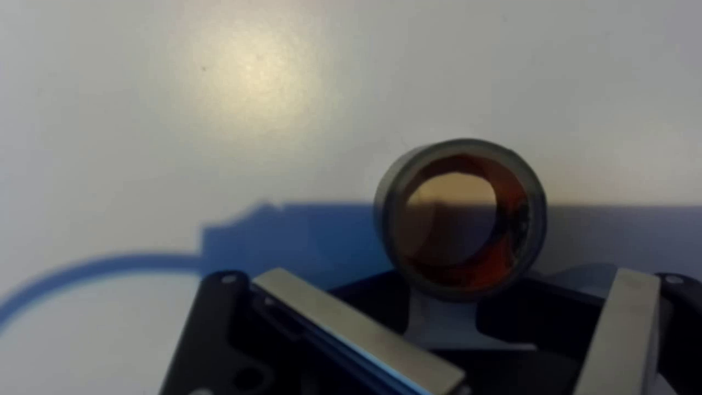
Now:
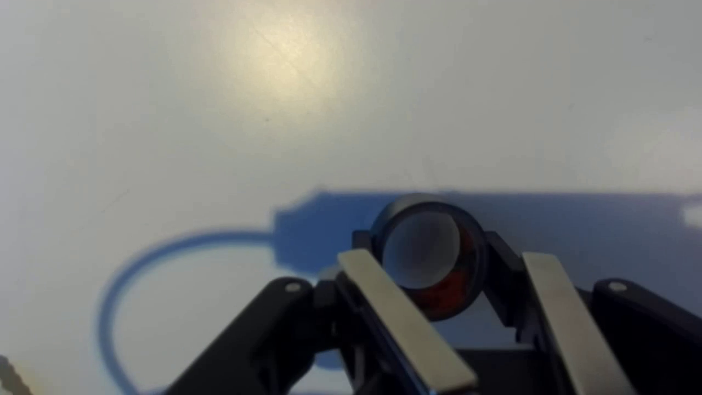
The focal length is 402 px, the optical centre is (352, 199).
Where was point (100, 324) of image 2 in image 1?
out of view
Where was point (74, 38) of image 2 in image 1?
out of view
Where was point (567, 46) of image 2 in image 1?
out of view
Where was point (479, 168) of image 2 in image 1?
[492, 122]
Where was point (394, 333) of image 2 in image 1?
on the gripper
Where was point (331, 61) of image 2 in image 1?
out of view
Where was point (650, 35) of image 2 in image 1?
out of view
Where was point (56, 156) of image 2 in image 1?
out of view
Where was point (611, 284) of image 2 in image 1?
on the gripper
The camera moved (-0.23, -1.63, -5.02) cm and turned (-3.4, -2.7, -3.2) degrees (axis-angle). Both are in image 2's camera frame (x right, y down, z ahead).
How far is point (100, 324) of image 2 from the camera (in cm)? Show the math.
In image 1: out of view, so can't triangulate
Depth by eye: about 19.6 cm
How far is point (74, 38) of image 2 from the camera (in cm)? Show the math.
In image 1: out of view, so can't triangulate
Depth by eye: about 17.6 cm
